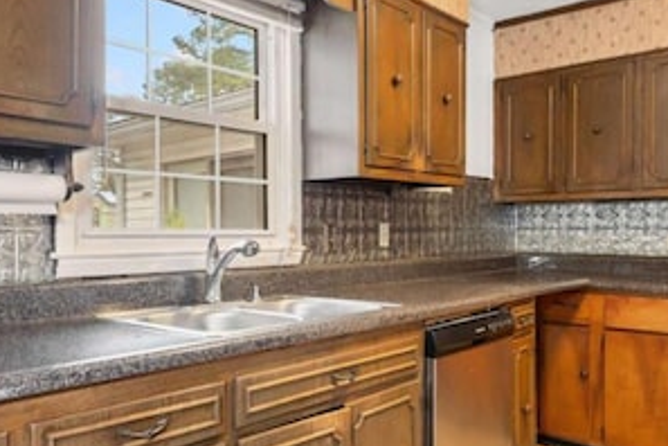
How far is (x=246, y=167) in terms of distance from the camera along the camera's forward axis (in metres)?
2.51

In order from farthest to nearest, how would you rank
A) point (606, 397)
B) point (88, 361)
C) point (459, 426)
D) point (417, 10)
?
point (606, 397) → point (417, 10) → point (459, 426) → point (88, 361)

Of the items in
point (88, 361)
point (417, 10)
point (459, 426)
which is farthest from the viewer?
point (417, 10)

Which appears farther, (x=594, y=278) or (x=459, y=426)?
(x=594, y=278)

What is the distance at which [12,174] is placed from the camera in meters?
1.43

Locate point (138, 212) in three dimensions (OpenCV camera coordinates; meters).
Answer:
(-0.71, -0.04, 2.06)

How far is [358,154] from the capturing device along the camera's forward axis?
2.44 meters

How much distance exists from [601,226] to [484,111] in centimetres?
100

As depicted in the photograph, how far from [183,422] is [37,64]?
2.90 ft

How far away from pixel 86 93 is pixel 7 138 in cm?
22

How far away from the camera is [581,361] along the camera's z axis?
11.1ft

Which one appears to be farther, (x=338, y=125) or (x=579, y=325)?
(x=579, y=325)

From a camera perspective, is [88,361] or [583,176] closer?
[88,361]

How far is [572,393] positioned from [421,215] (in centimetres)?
125

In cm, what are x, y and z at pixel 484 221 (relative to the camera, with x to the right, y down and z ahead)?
(91, 0, 396)

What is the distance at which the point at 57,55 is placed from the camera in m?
1.36

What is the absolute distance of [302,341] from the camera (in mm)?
1556

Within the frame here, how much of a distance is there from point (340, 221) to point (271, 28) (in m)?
0.90

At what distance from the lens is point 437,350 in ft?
6.78

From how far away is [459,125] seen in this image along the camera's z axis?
3013 millimetres

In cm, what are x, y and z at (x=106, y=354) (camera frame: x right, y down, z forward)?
(-47, 27, 117)

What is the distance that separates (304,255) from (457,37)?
4.33 feet

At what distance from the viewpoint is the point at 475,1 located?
382 cm
